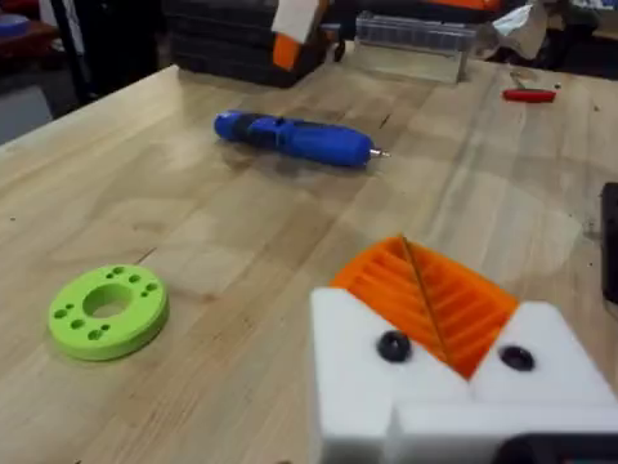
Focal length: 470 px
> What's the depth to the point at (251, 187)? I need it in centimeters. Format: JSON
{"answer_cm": 53.7}
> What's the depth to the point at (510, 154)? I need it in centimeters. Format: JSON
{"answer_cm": 61.2}
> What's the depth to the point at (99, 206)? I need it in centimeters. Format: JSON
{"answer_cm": 49.9}
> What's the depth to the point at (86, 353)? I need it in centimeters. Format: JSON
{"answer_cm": 33.2}
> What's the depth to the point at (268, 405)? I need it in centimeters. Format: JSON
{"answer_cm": 31.9}
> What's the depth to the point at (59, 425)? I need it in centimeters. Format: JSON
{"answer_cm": 30.1}
